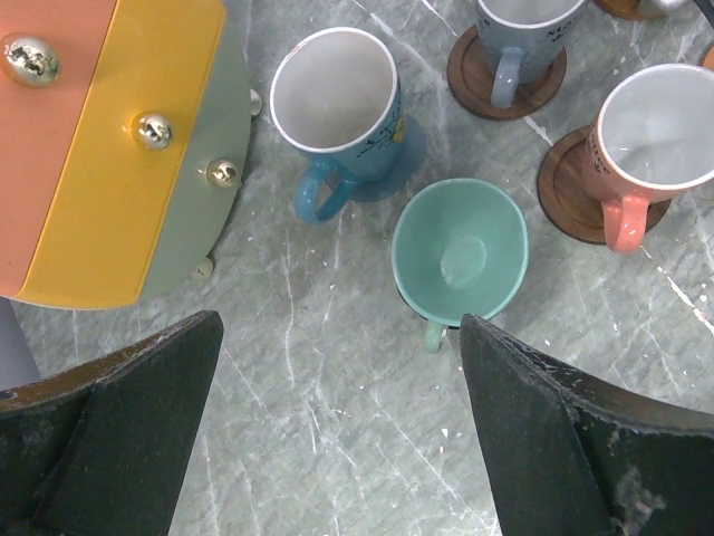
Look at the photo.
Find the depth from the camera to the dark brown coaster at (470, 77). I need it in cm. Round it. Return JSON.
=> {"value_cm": 35}
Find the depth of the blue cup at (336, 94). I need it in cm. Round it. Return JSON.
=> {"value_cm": 31}
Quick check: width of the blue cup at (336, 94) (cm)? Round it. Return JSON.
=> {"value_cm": 8}
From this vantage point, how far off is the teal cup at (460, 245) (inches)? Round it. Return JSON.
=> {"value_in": 13}
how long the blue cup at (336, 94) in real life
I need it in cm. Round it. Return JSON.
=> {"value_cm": 13}
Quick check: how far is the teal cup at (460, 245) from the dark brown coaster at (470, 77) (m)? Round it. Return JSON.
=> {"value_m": 0.14}
